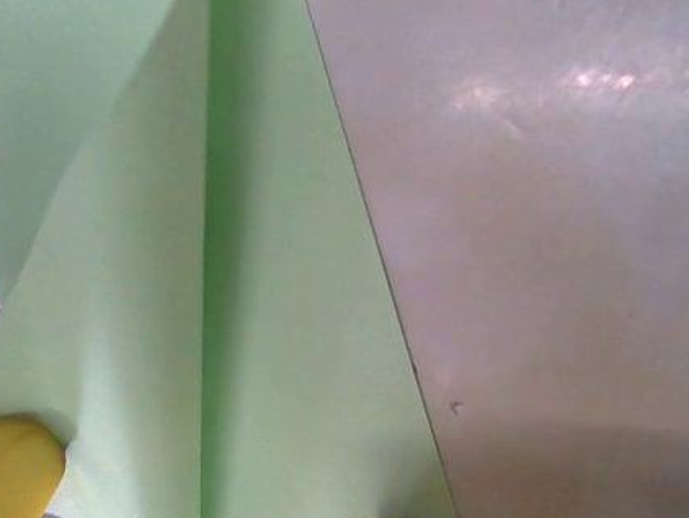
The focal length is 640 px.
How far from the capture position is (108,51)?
0.313 feet

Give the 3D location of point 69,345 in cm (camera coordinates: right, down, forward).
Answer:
(-4.3, 1.4, 10.2)

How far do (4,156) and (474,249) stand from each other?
0.320 ft

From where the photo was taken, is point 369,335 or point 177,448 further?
point 177,448

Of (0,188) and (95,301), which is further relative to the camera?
(0,188)

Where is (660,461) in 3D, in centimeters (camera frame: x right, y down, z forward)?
(3.2, 2.0, 6.2)

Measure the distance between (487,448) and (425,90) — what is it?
4.1cm

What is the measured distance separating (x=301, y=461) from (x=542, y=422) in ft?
0.134

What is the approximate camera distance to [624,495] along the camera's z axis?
0.213 ft

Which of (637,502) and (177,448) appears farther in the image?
(177,448)

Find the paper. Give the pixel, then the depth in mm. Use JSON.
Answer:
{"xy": [260, 322], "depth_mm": 92}

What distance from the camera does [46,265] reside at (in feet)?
0.325

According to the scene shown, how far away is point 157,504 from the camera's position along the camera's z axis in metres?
0.116

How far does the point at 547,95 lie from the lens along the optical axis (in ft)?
0.195

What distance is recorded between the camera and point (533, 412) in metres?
0.069

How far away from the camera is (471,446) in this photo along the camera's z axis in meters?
0.076

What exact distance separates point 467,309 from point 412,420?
18mm

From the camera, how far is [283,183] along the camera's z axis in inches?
3.26
